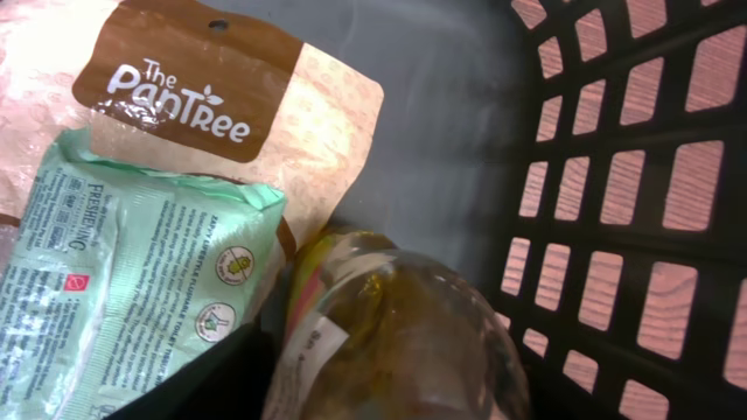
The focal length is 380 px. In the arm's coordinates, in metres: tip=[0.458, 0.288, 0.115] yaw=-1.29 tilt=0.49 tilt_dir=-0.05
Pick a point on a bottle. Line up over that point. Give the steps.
Bottle: at (400, 351)
Going straight down, the gripper lands at: (370, 344)
Offset right in the picture ≈ 0.002 m
Offset up in the picture ≈ 0.008 m
Picture right, in the arm's axes = (cos(yaw), sin(yaw)) = (cos(-1.29), sin(-1.29)) = (0.277, -0.961)
Picture up, in the arm's axes = (-sin(yaw), cos(yaw)) = (0.961, 0.277)
Move = offset right * picture right + offset up * picture up = 0.002 * (0.277, -0.961) + 0.008 * (0.961, 0.277) = (0.008, 0.000) m
Goal = tip + move = (0.458, 0.288) + (0.008, 0.000) = (0.466, 0.288) m
Distance to move = sqrt(0.008^2 + 0.000^2) = 0.008 m
Already lined up (within 0.02 m)? 0.008 < 0.02, so yes
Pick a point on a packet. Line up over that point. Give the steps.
Packet: at (141, 254)
Going straight down, the gripper lands at: (370, 344)
Offset right in the picture ≈ -0.065 m
Offset up in the picture ≈ 0.020 m
Picture right, in the arm's axes = (cos(yaw), sin(yaw)) = (cos(-1.29), sin(-1.29)) = (0.277, -0.961)
Picture up, in the arm's axes = (-sin(yaw), cos(yaw)) = (0.961, 0.277)
Move = offset right * picture right + offset up * picture up = -0.065 * (0.277, -0.961) + 0.020 * (0.961, 0.277) = (0.001, 0.068) m
Goal = tip + move = (0.458, 0.288) + (0.001, 0.068) = (0.459, 0.356) m
Distance to move = sqrt(0.001^2 + 0.068^2) = 0.068 m
Already lined up (within 0.02 m)? 0.068 >= 0.02, so no
